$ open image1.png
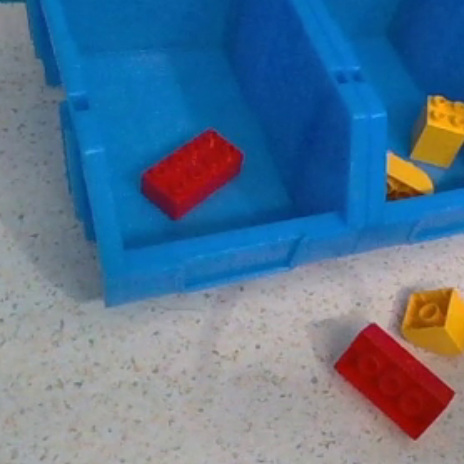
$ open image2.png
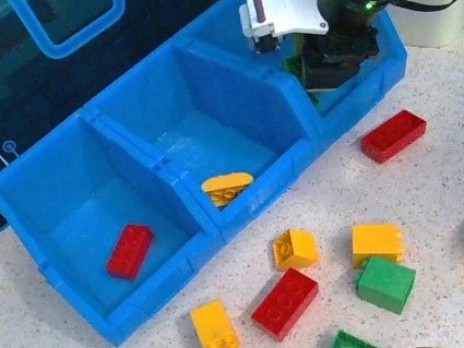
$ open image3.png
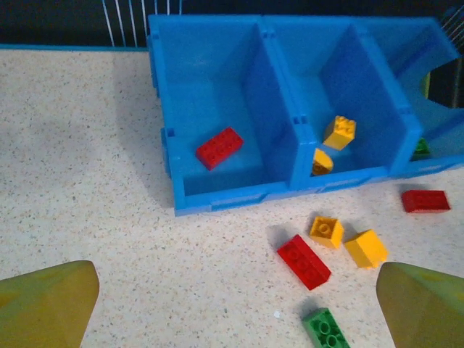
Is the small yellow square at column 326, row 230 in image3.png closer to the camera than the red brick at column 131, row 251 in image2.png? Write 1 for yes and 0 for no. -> 1
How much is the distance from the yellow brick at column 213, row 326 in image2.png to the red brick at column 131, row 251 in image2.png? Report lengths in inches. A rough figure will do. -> 6 inches.
